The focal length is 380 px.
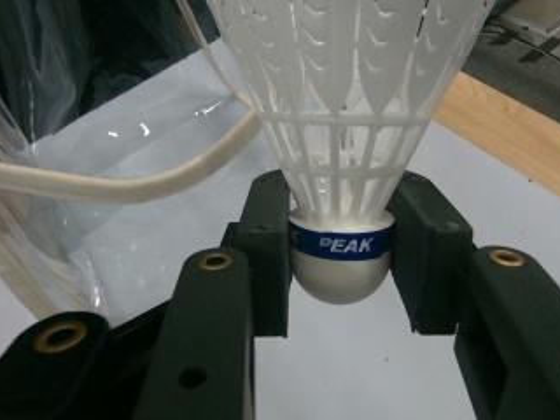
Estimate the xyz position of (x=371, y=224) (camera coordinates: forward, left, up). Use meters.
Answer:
(0.090, -0.022, -0.004)

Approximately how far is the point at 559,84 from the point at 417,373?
4.632 feet

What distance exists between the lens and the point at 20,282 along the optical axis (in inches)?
7.93

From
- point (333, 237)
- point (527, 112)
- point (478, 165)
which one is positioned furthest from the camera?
point (527, 112)

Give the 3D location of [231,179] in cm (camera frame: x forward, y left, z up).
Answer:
(37.9, 4.6, 3.0)

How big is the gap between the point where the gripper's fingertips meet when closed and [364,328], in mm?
195

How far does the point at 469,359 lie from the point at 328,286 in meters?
0.035

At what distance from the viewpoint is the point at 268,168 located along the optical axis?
0.378m

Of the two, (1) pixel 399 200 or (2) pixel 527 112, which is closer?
(1) pixel 399 200

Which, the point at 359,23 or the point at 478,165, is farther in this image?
the point at 478,165

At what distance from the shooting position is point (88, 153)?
43.9 centimetres

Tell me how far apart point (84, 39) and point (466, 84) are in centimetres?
38.9

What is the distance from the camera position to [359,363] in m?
0.270

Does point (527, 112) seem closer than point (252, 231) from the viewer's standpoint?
No

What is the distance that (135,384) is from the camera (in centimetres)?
6.7

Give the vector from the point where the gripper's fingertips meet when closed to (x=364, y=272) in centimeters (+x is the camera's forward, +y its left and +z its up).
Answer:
(-2.0, -0.3, -0.9)

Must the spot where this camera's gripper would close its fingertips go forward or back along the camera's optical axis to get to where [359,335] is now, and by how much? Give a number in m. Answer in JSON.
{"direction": "forward", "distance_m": 0.168}

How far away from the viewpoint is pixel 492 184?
1.065 feet

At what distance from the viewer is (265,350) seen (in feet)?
0.940

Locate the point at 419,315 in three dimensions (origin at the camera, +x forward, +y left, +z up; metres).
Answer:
(0.083, -0.031, -0.024)

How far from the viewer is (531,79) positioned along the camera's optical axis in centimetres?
126.4

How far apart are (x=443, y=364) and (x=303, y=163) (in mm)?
239

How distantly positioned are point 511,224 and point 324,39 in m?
0.304

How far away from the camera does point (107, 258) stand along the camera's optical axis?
0.357 m

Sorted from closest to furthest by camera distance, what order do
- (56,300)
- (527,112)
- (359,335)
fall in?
(56,300)
(359,335)
(527,112)

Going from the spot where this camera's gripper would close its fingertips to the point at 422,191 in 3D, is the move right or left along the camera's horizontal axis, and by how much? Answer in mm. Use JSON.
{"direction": "right", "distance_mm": 18}

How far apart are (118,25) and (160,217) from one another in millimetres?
181
